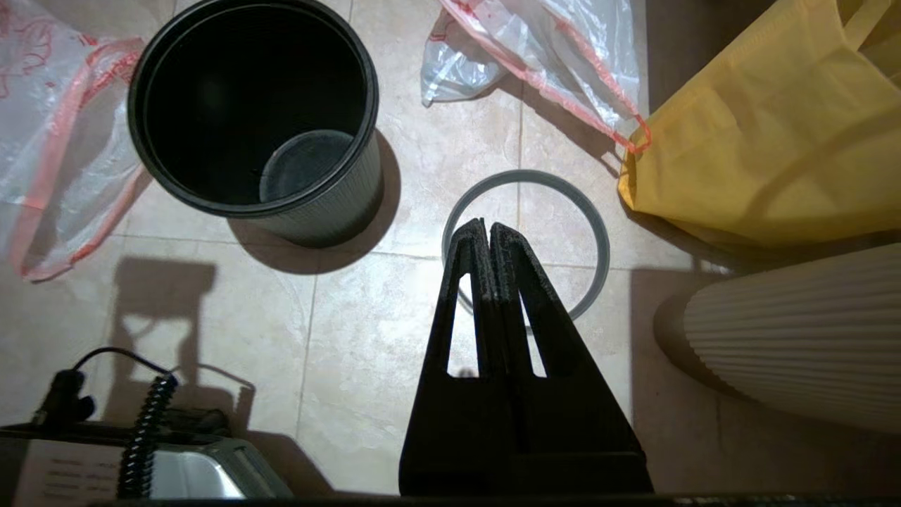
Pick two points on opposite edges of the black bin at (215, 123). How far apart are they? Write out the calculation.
Actual span ~ 24.5 cm
Opposite edges: (128, 123), (375, 123)
Span in the image = 375 - 128 = 247 px
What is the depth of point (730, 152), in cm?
52.2
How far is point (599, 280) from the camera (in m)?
0.699
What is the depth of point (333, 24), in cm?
48.1
